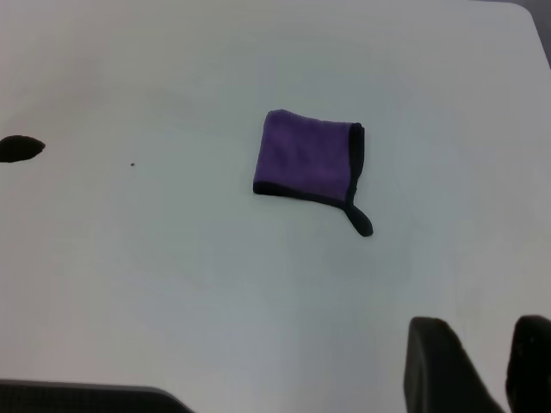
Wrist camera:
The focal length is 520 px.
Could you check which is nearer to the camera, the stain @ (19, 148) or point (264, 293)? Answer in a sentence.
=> Between point (264, 293) and the stain @ (19, 148), the nearer to the camera turns out to be point (264, 293).
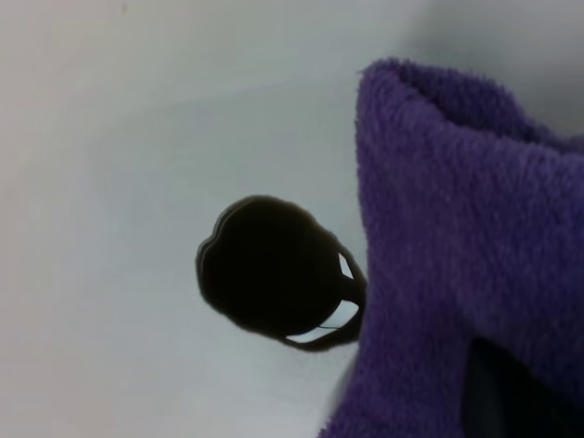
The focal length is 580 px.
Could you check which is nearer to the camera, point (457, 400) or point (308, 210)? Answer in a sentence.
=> Between point (308, 210) and point (457, 400), the nearer to the camera turns out to be point (457, 400).
